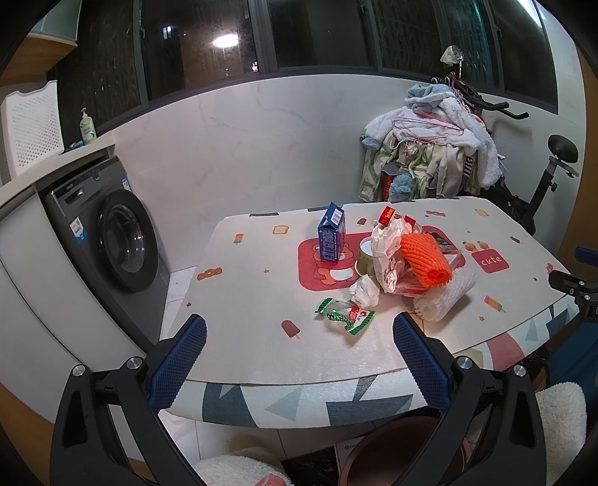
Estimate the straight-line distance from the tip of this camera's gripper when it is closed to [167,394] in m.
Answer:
0.085

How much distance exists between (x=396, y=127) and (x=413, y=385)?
1.179 meters

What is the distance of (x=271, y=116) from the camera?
105.0 cm

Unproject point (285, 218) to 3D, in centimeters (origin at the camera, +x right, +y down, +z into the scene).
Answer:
(-3.5, -8.7, 67.3)

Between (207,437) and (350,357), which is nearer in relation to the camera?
(350,357)

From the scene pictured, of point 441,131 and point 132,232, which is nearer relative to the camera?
point 441,131

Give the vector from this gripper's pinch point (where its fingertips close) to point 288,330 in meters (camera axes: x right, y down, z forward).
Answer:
(-0.014, 0.099, 0.230)

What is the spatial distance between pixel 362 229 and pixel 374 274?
191 mm

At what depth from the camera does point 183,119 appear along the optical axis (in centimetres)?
92.2

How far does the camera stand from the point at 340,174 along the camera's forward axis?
4.351 feet

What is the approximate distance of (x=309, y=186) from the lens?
1316 millimetres

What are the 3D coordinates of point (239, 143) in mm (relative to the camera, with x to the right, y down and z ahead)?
(-303, -546, 1081)

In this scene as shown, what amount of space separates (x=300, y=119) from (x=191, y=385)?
1228mm

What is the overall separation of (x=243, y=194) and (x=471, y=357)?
4.038ft

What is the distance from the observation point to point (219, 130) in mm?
1014

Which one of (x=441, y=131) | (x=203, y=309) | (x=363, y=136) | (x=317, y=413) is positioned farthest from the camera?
(x=363, y=136)

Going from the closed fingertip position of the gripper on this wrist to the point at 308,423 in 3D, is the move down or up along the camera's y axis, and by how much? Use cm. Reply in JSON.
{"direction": "down", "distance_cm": 19.7}

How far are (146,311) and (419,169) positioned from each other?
147.2 cm

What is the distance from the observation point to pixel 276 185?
1.261m

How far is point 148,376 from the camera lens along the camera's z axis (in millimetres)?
61

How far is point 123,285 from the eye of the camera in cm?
75.0

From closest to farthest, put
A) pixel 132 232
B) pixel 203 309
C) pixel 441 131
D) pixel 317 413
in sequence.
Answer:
pixel 317 413 → pixel 203 309 → pixel 441 131 → pixel 132 232

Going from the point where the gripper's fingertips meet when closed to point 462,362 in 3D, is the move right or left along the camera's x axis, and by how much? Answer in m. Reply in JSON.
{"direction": "right", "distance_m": 0.062}

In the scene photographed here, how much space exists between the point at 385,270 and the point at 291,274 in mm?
201

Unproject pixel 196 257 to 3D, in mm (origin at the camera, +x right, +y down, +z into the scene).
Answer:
(-637, 58, 1356)

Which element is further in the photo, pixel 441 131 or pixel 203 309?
pixel 441 131

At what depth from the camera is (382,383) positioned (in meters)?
0.263
